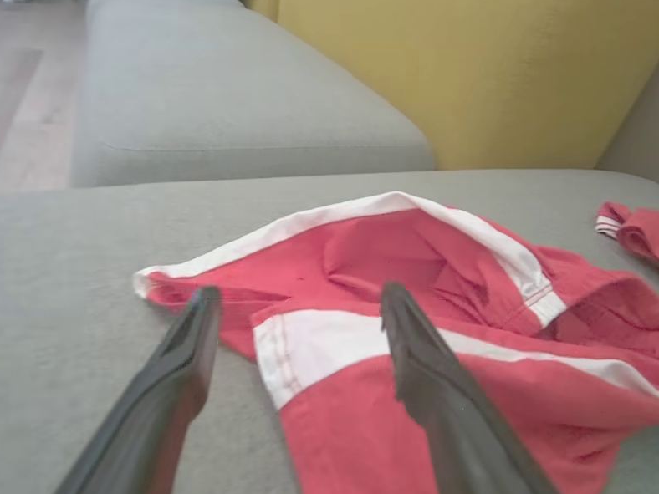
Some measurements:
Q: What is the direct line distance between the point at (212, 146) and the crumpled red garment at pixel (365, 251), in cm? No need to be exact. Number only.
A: 35
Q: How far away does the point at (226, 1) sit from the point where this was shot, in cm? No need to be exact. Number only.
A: 149
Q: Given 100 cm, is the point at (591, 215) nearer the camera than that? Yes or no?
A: yes
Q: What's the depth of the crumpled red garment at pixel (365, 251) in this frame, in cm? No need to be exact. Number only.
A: 28
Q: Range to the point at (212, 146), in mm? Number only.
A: 545
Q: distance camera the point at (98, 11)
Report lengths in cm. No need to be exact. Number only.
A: 114
